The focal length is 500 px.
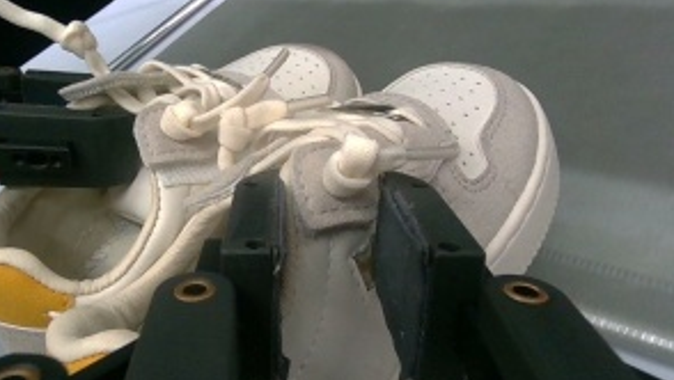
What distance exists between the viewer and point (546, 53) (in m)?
0.280

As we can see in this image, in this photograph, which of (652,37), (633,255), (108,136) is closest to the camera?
(108,136)

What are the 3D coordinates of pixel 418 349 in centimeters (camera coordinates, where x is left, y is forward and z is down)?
(-1.2, 7.9, 2.5)

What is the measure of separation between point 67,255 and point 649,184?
0.214 meters

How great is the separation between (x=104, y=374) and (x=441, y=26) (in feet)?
1.009

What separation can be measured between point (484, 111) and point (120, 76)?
10.9 centimetres

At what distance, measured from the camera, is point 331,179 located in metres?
0.095

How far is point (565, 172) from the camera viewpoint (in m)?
0.219

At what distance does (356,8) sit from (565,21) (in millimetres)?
139

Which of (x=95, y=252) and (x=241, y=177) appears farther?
(x=95, y=252)

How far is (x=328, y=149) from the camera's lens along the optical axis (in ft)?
0.331

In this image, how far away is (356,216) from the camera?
0.319 feet

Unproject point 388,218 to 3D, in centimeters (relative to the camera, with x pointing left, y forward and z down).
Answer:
(-0.9, 9.1, 0.5)

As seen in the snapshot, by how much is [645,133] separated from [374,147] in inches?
7.16

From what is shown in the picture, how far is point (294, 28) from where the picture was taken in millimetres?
366

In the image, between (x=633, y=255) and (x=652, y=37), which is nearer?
(x=633, y=255)

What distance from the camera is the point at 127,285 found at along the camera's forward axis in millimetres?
105

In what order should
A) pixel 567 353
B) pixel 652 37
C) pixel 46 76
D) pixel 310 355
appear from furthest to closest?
pixel 652 37 > pixel 46 76 > pixel 310 355 > pixel 567 353

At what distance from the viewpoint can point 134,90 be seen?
0.502ft

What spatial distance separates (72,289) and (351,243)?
63mm

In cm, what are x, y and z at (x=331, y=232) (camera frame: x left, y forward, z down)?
(0.1, 9.7, 0.8)

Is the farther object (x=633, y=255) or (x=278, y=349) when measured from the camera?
(x=633, y=255)

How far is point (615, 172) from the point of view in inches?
8.42
